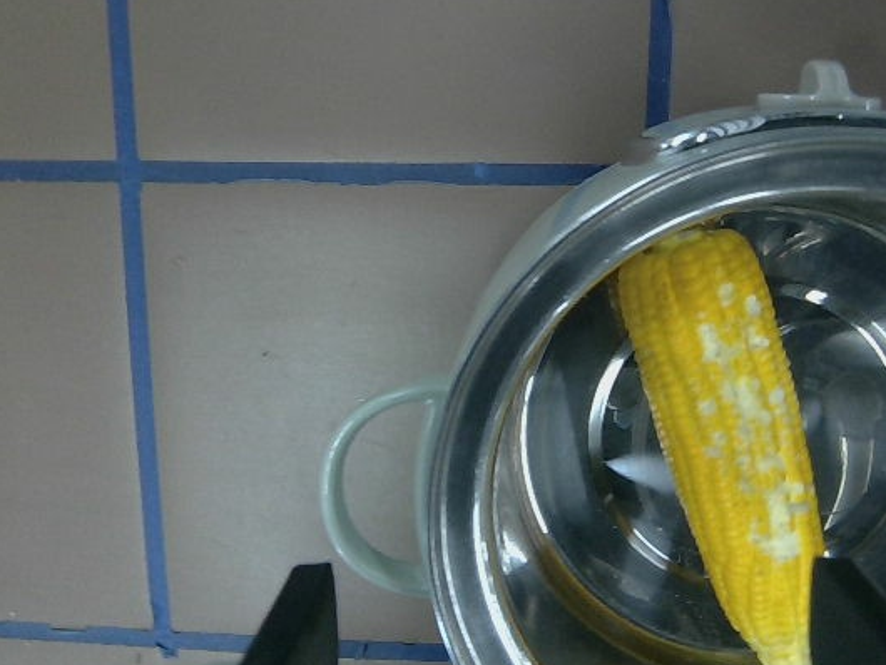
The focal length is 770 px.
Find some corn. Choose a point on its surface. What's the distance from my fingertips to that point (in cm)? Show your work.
Where the fingertips would meet: pixel (566, 577), depth ≈ 16.0 cm
Corn: pixel (696, 306), depth ≈ 26.4 cm
Ahead = object depth - fingertip depth = 26.4 - 16.0 = 10.4 cm
Right of the fingertips ≈ 5.2 cm
Down from the fingertips ≈ -5.5 cm
Total distance = sqrt(ahead^2 + right^2 + down^2) = sqrt(10.4^2 + 5.2^2 + (-5.5)^2) = 12.9 cm
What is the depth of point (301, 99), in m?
0.352
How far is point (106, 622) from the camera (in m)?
0.402
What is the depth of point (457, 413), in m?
0.233
